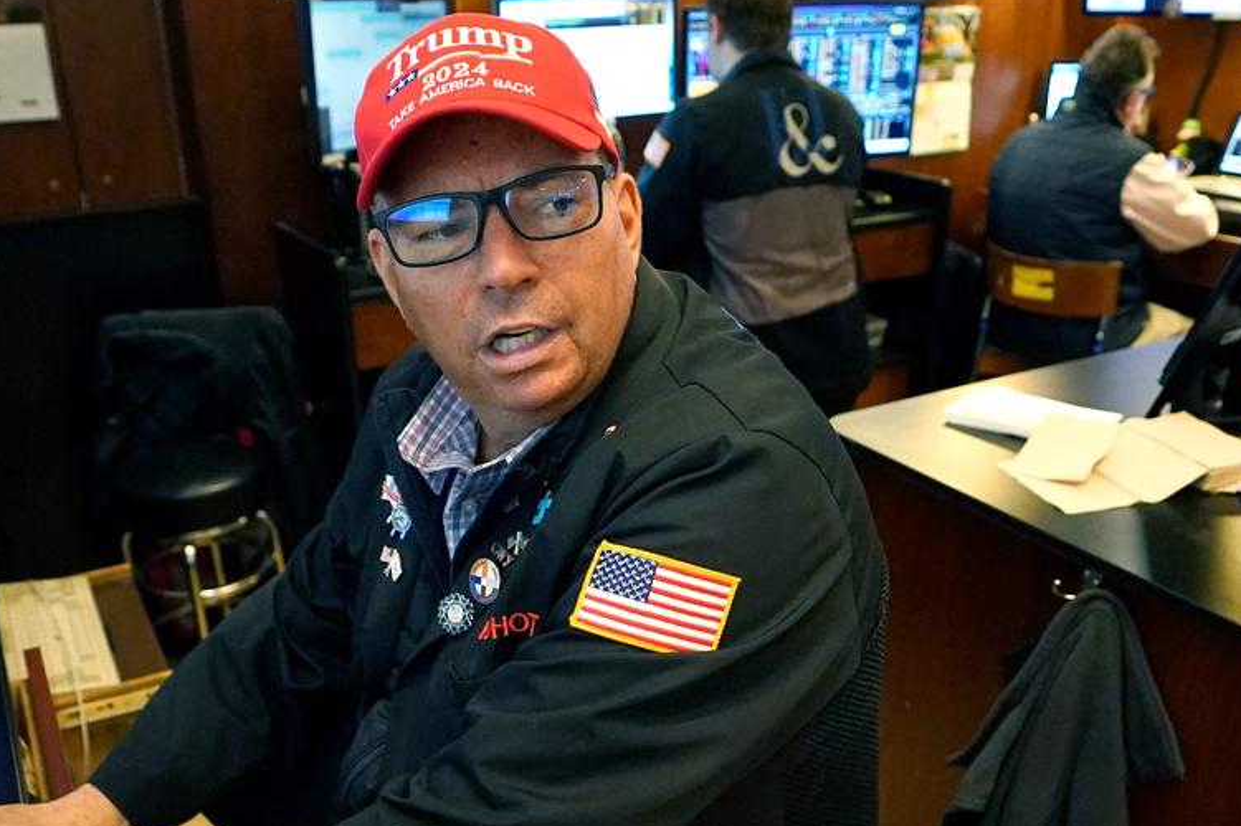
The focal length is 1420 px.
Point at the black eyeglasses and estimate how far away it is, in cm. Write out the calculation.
Location: (470, 213)
Opposite edges: (387, 237), (603, 189)
Apparent size = sqrt((603 - 387)^2 + (237 - 189)^2) = 221 px
Physical size ≈ 15.4 cm
Distance from the camera = focal length * physical size / apparent size = 1420 * 15.4 / 221 = 99.0 cm
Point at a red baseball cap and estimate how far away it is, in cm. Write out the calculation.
Location: (475, 88)
Opposite edges: (357, 101), (589, 76)
Apparent size = sqrt((589 - 357)^2 + (101 - 76)^2) = 233 px
Physical size ≈ 15.8 cm
Distance from the camera = focal length * physical size / apparent size = 1420 * 15.8 / 233 = 96.3 cm
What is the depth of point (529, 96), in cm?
94.8
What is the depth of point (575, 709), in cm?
87.7
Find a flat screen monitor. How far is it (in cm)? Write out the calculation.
Location: (841, 61)
Opposite edges: (684, 30), (916, 75)
Apparent size = sqrt((916 - 684)^2 + (75 - 30)^2) = 236 px
Physical size ≈ 53.2 cm
Distance from the camera = focal length * physical size / apparent size = 1420 * 53.2 / 236 = 320.1 cm
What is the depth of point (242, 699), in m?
1.184
